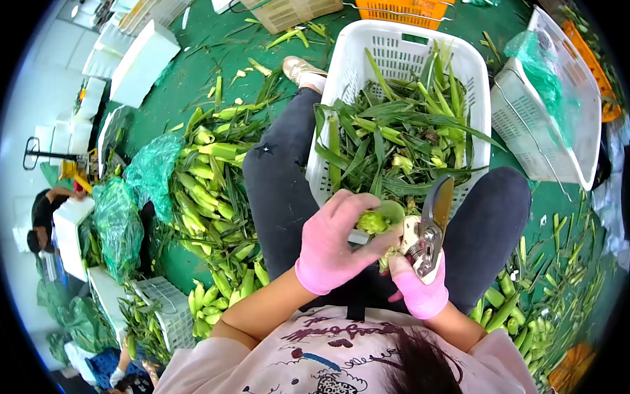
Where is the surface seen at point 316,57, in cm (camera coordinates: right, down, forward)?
(0.7, -61.8, 78.4)

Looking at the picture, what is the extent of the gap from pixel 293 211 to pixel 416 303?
0.943 ft

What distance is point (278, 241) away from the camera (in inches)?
16.49

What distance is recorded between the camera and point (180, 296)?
0.92 metres

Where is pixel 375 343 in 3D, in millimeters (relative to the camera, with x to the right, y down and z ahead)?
(67, 164, 186)

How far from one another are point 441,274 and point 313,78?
2.393ft

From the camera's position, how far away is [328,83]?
1.540ft

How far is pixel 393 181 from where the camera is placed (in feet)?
1.60

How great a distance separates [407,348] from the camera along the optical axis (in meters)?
0.17

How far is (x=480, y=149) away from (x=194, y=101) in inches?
50.30

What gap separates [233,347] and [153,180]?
968 millimetres

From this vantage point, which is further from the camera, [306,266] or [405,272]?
[306,266]

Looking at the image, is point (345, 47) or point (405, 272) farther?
point (345, 47)

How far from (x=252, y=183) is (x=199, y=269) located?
31.63 inches

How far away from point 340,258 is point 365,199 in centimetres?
6.9

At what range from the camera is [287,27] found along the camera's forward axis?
757 mm

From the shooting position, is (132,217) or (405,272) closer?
(405,272)

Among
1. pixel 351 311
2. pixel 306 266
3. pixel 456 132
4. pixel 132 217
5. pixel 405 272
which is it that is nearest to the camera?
pixel 405 272

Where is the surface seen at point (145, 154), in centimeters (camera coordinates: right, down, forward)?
(-83.3, -20.3, 77.0)

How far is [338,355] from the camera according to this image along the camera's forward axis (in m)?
0.17

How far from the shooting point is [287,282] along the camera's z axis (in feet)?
0.95

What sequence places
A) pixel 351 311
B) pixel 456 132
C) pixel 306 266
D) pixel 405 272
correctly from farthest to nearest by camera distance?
1. pixel 456 132
2. pixel 351 311
3. pixel 306 266
4. pixel 405 272

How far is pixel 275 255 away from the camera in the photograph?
1.404 feet
